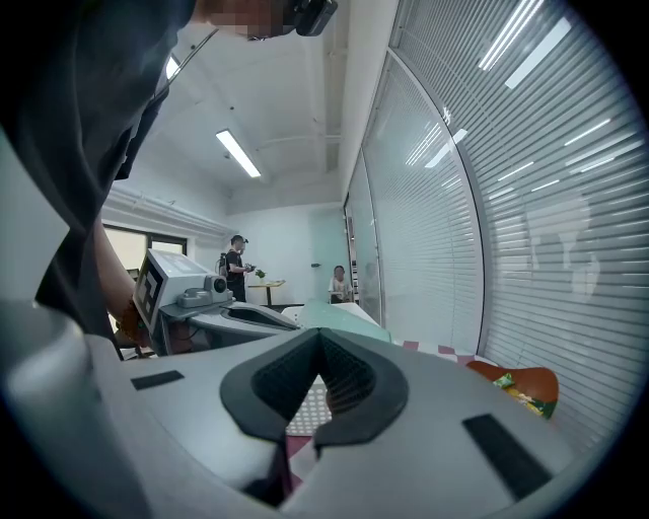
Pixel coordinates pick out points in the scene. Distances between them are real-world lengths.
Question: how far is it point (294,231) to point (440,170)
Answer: around 3.4 meters

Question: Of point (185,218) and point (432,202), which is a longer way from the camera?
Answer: point (185,218)

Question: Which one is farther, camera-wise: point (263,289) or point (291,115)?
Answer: point (263,289)

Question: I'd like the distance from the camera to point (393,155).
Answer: around 0.9 meters

